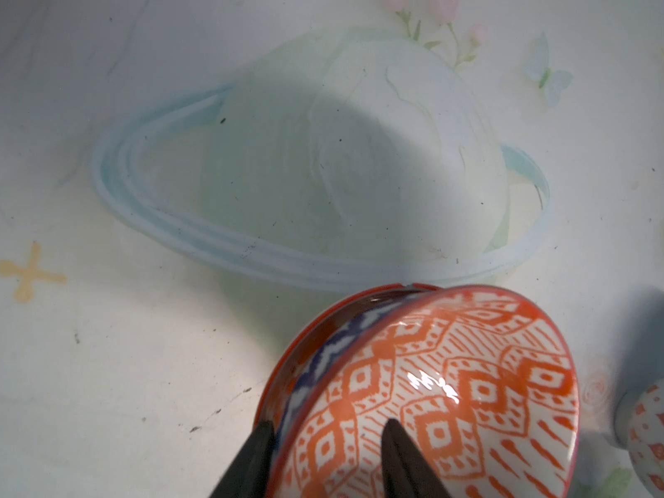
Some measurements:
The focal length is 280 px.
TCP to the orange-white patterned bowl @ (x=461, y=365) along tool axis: 30 mm
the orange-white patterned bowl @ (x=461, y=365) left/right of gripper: right
